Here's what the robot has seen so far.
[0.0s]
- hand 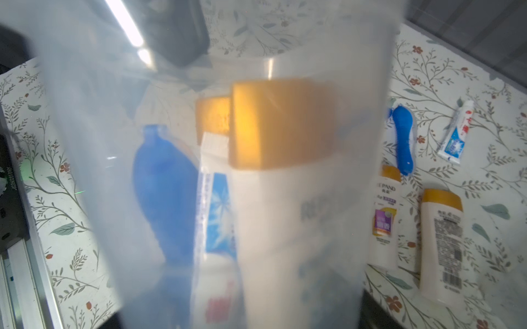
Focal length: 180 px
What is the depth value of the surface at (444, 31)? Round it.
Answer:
36cm
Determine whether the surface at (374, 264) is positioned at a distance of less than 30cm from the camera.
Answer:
yes
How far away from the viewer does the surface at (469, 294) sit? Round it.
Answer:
21cm
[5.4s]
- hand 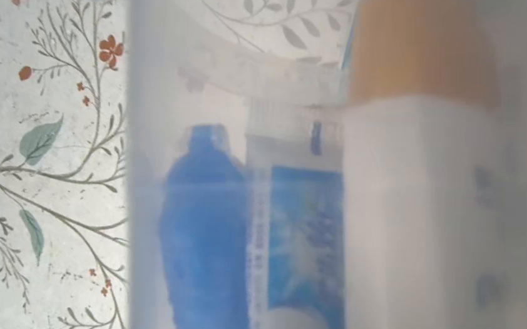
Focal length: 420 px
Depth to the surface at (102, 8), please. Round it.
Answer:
21cm
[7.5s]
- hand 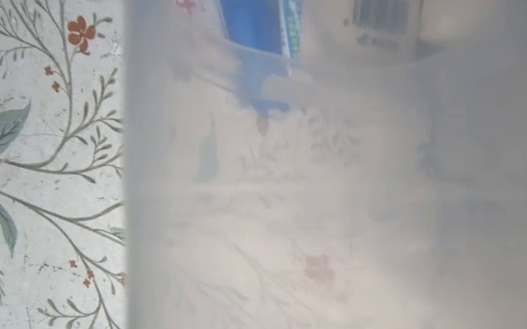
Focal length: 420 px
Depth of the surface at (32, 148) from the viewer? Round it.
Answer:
22cm
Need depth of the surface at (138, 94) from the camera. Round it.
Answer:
19cm
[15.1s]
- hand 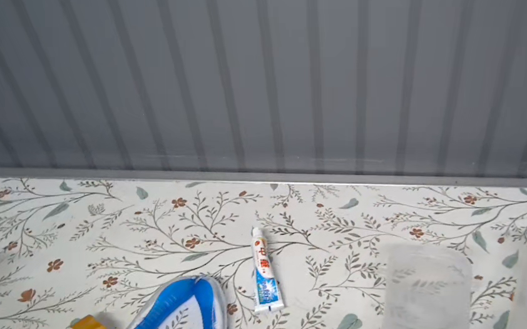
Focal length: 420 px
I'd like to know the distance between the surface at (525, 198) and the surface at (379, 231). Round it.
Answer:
21cm
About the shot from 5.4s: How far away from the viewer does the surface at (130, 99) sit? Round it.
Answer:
21cm
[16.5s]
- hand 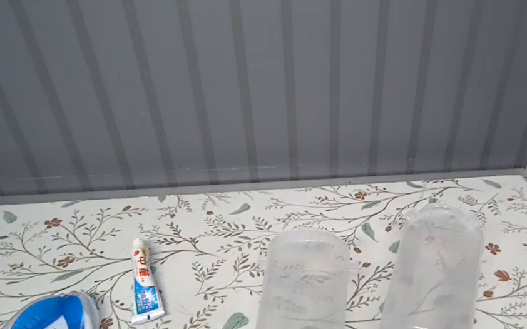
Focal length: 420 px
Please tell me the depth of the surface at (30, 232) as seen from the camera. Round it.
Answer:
54cm
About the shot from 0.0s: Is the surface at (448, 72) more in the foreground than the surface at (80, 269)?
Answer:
no
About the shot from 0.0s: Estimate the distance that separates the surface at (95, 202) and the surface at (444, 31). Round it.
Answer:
68cm
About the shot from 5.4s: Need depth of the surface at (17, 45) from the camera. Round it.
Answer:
23cm
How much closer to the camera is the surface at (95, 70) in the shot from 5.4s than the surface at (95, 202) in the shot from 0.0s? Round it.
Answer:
5cm
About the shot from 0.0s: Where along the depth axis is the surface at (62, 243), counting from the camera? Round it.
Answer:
25cm
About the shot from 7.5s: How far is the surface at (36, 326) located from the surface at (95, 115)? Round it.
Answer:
11cm
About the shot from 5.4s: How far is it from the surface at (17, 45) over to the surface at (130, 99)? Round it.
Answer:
7cm
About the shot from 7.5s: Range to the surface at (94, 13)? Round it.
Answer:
20cm
